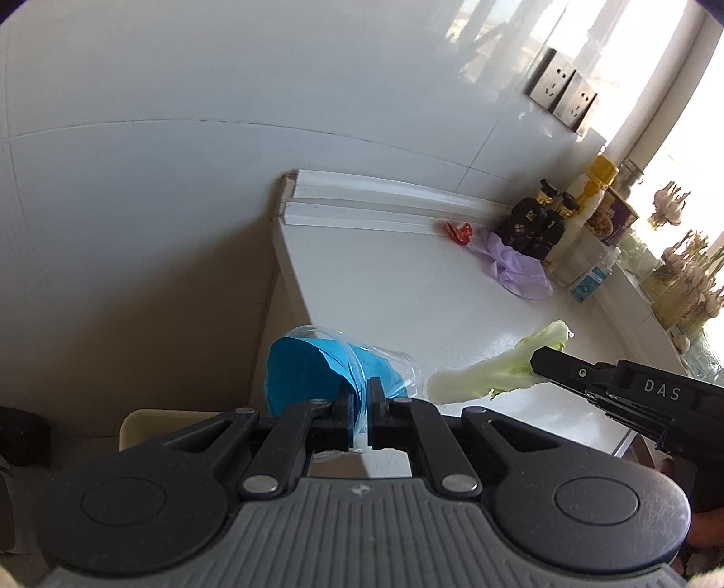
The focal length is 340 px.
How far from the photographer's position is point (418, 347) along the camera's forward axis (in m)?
0.329

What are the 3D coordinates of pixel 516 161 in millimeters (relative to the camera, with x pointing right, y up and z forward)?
(249, 234, 458)

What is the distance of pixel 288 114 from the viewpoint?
291 millimetres

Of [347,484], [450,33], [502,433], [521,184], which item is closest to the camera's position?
[347,484]

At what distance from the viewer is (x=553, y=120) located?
15.89 inches

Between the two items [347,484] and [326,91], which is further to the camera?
[326,91]

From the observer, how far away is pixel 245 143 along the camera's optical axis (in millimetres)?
298

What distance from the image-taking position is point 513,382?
0.223 meters

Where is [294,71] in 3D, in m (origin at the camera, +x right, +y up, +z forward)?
(-0.062, 0.222, 0.255)

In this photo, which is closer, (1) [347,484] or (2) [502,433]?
(1) [347,484]

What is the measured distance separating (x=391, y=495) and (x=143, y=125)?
34.1 centimetres

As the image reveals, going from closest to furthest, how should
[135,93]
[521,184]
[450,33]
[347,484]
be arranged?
[347,484]
[135,93]
[450,33]
[521,184]

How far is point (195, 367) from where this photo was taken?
1.872 ft

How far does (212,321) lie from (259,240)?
16.9 centimetres

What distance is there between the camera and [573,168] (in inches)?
20.26

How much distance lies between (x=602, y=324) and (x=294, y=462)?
67.6 centimetres

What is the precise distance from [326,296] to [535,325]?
312 mm

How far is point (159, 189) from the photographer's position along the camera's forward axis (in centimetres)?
29.3

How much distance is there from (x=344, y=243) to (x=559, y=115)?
389mm

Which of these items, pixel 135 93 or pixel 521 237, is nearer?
pixel 135 93

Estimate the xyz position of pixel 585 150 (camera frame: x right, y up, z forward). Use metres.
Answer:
(0.431, 0.300, 0.484)

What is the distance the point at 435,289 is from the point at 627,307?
1.430ft

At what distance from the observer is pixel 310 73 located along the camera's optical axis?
261mm
